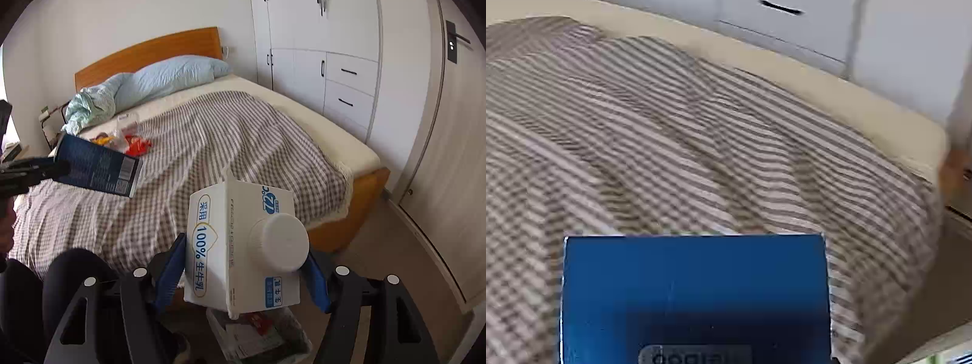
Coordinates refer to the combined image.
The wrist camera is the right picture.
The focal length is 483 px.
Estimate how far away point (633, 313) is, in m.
0.104
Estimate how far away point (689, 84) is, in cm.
64.9
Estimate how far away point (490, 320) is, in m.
0.360
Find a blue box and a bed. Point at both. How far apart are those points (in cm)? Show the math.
Blue box: at (695, 360), depth ≈ 10.2 cm
Bed: at (576, 162), depth ≈ 50.4 cm
Gap across the image ≈ 17.3 cm
Depth gap = 50.4 - 10.2 = 40.2 cm
Straight-line distance = √(gap across the image² + depth gap²) = √(17.3² + 40.2²) = 43.8 cm
